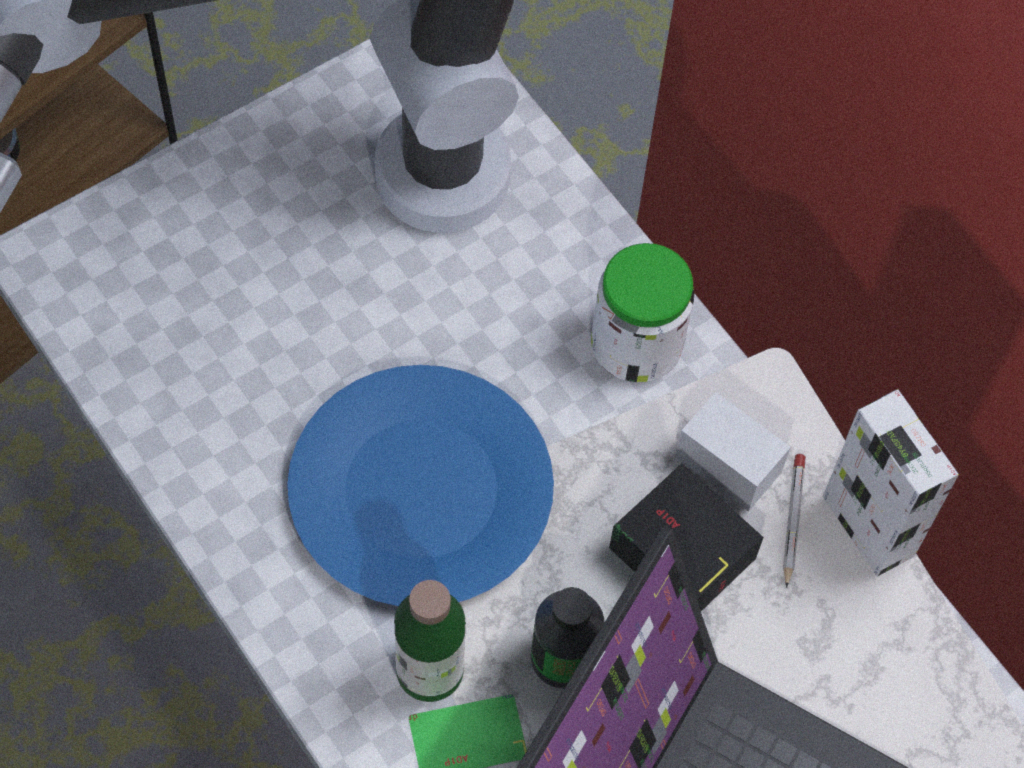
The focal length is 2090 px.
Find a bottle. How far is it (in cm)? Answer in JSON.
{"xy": [429, 642], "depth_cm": 155.8}
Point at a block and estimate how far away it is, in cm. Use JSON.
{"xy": [732, 451], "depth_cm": 171.5}
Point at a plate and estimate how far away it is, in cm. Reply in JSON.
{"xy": [420, 483], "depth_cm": 174.5}
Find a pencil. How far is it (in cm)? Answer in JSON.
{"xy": [793, 516], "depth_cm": 173.8}
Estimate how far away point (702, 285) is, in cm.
261.7
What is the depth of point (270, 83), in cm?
304.1
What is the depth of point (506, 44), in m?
3.09
